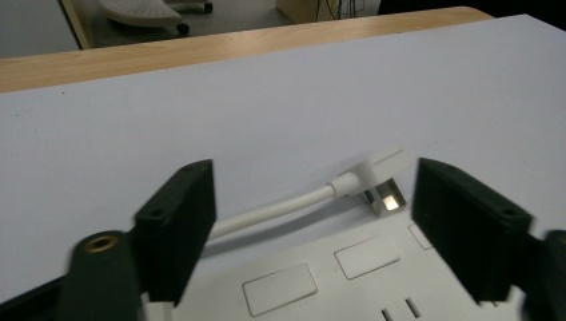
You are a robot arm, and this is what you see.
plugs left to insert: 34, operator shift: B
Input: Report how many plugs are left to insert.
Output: 34 plugs
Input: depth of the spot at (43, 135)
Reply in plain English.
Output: The spot at (43, 135) sits about 19.7 centimeters away.
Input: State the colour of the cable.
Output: white
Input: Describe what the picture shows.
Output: Two black gripper fingers reach over a white cable with a flat plug and a white plastic object with slots and rectangular outlines, on a white table with a wooden edge.
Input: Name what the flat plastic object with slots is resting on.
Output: the table
